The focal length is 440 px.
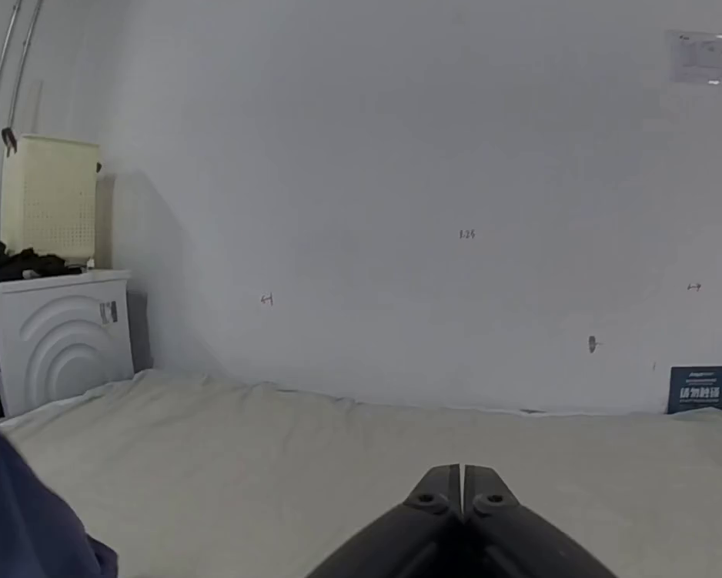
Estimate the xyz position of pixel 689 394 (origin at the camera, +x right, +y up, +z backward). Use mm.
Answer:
(847, -293, -900)

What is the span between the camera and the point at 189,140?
1.528 m

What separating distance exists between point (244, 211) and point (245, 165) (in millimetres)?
153

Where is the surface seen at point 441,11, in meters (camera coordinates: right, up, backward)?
(0.195, 0.815, -1.105)

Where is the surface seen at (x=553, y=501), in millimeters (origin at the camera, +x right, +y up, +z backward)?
(296, -353, -608)

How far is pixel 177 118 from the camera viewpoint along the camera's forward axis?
155.5 centimetres

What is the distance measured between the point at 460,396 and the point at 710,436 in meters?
0.665

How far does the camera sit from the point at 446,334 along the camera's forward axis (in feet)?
3.849

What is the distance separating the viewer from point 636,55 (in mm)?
888

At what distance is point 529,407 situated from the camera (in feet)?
3.575

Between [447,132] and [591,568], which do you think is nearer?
[591,568]

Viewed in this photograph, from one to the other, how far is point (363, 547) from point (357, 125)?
1.278 meters

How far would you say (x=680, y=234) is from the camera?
2.918ft

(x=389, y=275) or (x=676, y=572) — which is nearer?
(x=676, y=572)

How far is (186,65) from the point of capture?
1.529 meters

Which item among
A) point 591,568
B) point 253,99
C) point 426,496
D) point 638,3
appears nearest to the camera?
point 591,568

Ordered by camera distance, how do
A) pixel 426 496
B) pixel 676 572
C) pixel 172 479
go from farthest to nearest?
1. pixel 172 479
2. pixel 676 572
3. pixel 426 496

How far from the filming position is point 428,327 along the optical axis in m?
1.193

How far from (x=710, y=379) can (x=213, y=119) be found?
1787 mm

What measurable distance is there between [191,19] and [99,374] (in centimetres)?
138.3

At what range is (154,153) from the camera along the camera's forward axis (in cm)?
162.0

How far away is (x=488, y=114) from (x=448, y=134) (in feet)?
0.403

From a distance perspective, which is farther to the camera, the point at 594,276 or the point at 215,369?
the point at 215,369
